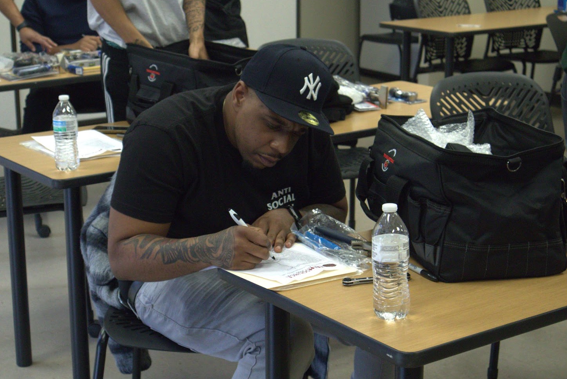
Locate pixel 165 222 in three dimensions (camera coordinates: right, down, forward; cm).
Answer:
(-25, 7, 160)

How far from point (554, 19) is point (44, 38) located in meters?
2.63

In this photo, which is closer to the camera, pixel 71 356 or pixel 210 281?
pixel 210 281

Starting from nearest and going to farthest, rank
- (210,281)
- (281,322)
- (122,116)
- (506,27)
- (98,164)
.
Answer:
1. (281,322)
2. (210,281)
3. (98,164)
4. (122,116)
5. (506,27)

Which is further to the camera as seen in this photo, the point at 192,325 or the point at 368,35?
the point at 368,35

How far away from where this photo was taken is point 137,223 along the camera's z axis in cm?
156

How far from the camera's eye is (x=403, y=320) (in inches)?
50.1

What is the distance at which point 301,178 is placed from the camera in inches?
73.0

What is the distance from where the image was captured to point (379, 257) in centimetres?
131

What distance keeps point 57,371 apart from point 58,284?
73 cm

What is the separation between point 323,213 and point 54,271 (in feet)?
5.99

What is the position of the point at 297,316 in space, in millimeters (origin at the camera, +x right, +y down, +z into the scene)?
(28, 260, 1519)

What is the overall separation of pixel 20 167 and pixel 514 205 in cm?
146

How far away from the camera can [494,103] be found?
261cm

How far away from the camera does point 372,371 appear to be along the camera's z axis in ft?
5.65

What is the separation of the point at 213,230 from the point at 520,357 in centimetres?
137

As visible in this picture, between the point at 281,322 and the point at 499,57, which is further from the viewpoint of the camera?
the point at 499,57

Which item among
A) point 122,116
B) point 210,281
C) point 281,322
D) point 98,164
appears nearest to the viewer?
point 281,322

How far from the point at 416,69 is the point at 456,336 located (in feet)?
15.4

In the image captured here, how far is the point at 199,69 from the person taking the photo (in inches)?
94.6

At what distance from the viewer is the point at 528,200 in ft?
4.73

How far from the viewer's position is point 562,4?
572cm

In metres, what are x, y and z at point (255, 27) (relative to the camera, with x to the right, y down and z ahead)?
(-0.24, -1.36, 6.22)
